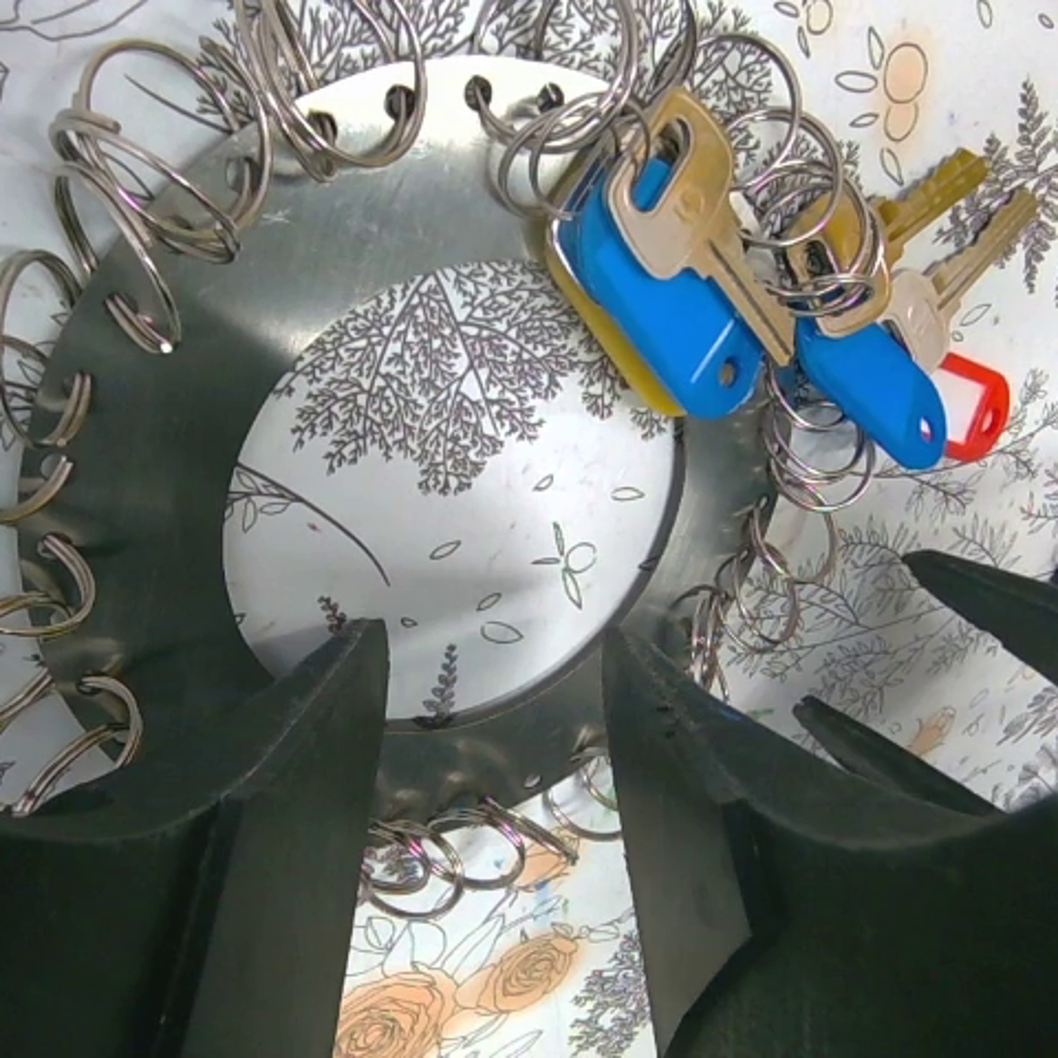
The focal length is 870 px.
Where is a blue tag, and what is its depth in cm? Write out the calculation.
Position in the image: (679, 320)
Opposite edges: (622, 329), (692, 272)
Apparent size = sqrt((692 - 622)^2 + (329 - 272)^2) = 90 px
Real size ≈ 1.5 cm
Distance from the camera = focal length * real size / apparent size = 870 * 1.5 / 90 = 14.5 cm
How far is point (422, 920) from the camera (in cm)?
19.0
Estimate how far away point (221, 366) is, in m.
0.119
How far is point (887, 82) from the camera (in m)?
0.152
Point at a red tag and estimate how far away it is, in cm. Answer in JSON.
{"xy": [959, 375], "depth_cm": 19.3}
